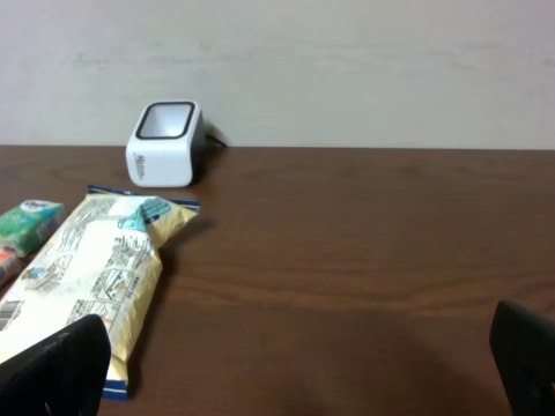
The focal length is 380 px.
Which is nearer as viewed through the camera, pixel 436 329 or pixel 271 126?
pixel 436 329

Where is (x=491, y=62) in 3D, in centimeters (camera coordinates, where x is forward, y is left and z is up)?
(50.4, -29.8, 20.1)

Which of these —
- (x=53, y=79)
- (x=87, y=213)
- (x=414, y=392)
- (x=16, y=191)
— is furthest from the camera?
(x=53, y=79)

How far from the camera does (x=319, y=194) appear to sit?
1.565 feet

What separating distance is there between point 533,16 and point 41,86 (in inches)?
28.85

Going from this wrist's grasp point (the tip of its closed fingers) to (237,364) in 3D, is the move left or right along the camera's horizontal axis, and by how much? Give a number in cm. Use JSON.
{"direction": "left", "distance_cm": 3.2}

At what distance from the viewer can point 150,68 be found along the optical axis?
0.57 meters

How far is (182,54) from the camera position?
1.830 feet

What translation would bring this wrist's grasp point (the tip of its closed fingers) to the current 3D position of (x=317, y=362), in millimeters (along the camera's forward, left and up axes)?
(178, -26, -78)

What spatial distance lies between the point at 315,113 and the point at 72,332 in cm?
53.3

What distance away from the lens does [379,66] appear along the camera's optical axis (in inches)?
20.77

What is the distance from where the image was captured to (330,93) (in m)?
0.56

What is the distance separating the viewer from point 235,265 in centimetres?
37.1

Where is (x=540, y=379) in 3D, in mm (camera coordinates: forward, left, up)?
(77, -56, -36)

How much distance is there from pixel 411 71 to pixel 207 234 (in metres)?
0.36

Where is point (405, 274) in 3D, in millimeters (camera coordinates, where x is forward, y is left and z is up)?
(345, -119, -62)

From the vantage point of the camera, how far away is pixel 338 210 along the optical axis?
0.44 meters

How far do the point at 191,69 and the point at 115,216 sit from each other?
0.993 feet

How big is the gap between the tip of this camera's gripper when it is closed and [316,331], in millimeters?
214

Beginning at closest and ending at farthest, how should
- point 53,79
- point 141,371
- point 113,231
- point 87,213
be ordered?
1. point 141,371
2. point 113,231
3. point 87,213
4. point 53,79

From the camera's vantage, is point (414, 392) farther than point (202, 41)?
No

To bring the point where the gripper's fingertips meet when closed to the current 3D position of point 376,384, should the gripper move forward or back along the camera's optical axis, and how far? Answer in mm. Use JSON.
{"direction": "forward", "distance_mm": 160}

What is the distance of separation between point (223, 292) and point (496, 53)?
0.48 metres

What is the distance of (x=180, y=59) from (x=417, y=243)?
0.43 m

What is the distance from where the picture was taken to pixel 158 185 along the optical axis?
20.09 inches

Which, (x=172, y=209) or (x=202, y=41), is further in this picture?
(x=202, y=41)

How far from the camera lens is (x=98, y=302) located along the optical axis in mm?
284
